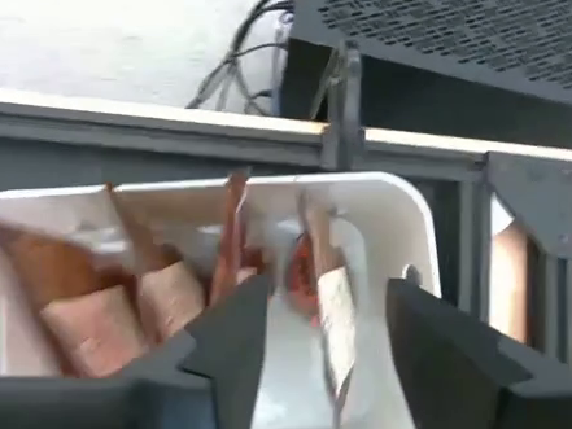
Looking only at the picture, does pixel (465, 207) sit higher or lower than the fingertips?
higher
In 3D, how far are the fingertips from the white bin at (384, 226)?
11.4 cm
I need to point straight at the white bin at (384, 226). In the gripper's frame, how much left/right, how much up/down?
right by 3.7 cm, down by 2.3 cm
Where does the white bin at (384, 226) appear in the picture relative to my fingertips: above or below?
above
